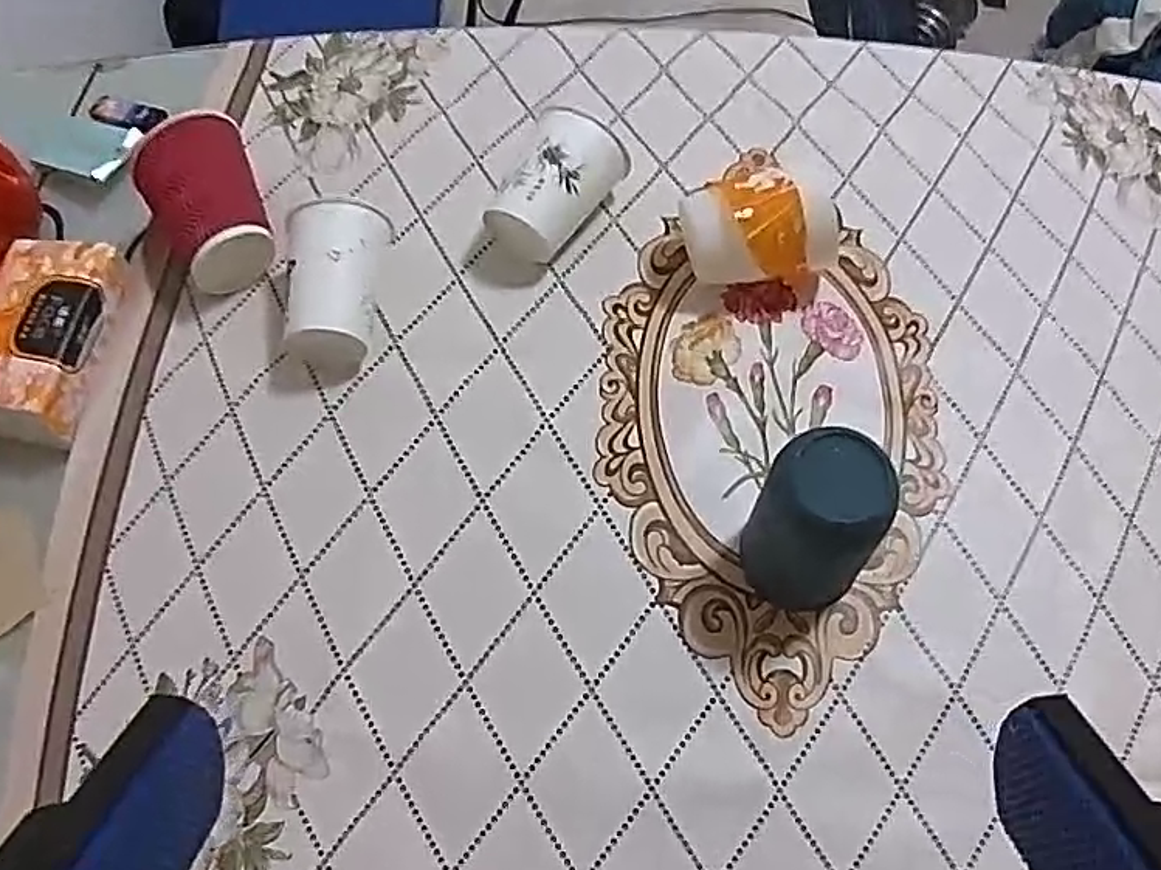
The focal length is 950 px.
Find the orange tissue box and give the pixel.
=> column 36, row 341
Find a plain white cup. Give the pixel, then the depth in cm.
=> column 335, row 279, 54.7 cm
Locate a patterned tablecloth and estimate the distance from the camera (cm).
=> column 475, row 706, 48.3 cm
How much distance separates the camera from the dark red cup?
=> 56.6 cm
